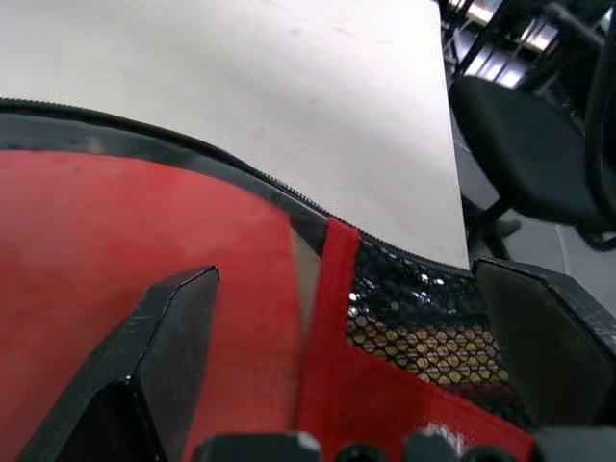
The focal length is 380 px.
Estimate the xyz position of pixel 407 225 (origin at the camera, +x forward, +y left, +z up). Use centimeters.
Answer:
(18.7, -4.9, 0.3)

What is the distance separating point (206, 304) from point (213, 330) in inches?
0.69

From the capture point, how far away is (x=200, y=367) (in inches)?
3.33

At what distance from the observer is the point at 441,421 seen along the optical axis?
100 millimetres

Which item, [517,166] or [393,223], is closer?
[393,223]

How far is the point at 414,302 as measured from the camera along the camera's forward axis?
0.397ft

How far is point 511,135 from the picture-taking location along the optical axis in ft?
2.72

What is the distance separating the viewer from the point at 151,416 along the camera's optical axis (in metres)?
0.06

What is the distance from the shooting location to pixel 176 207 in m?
0.12

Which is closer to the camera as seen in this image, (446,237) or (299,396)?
(299,396)

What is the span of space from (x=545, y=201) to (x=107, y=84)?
840 millimetres

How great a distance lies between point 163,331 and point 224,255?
0.160 ft

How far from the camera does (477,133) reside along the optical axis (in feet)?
2.74

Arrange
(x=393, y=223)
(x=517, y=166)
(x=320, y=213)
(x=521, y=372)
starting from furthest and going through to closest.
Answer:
1. (x=517, y=166)
2. (x=393, y=223)
3. (x=320, y=213)
4. (x=521, y=372)

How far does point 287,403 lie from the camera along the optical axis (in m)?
0.10

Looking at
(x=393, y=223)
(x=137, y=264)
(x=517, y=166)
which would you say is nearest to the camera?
(x=137, y=264)

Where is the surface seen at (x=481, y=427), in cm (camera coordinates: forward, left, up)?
(9.8, -4.5, -5.1)

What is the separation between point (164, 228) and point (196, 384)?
5.2 centimetres

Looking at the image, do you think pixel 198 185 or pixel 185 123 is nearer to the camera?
pixel 198 185

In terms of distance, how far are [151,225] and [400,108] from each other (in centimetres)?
19.0

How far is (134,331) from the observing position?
66mm

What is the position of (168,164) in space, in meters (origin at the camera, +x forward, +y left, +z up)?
(0.127, 0.047, 0.023)

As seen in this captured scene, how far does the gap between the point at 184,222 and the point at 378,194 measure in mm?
106
